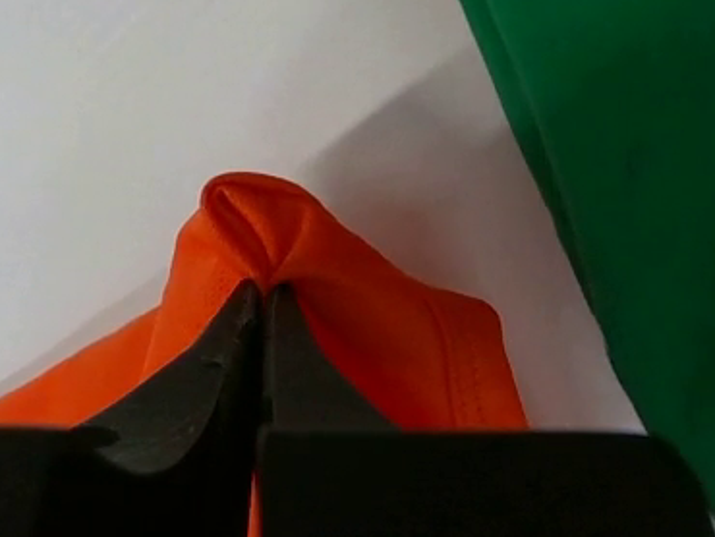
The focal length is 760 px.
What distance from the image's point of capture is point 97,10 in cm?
22.4

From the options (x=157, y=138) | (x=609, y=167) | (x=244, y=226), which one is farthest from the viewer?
(x=157, y=138)

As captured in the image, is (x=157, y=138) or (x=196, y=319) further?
(x=157, y=138)

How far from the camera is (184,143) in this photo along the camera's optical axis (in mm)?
221

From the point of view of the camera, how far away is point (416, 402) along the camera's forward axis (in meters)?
0.160

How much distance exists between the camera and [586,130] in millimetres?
107

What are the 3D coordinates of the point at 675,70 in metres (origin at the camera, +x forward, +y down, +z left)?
(0.099, -0.026, -0.041)

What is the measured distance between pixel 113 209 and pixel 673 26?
0.182 meters

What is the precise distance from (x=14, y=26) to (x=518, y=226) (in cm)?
17.6

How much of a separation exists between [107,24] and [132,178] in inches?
1.91

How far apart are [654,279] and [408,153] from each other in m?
0.095

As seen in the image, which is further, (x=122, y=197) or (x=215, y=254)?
(x=122, y=197)

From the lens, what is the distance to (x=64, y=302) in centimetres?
25.0

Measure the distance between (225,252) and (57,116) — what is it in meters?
0.117

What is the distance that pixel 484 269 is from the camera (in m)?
0.194

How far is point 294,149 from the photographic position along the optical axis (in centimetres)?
20.7

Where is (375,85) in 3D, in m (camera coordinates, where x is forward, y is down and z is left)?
(0.195, -0.048, -0.005)

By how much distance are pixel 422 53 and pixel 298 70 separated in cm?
3.5

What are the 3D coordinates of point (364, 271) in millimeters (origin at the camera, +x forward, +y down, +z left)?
(159, 0, -1)

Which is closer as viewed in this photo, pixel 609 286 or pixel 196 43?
pixel 609 286

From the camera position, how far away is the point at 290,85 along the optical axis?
204 millimetres

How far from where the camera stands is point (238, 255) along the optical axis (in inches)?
6.02

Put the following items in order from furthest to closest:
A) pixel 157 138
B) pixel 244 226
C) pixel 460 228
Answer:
pixel 157 138 > pixel 460 228 > pixel 244 226
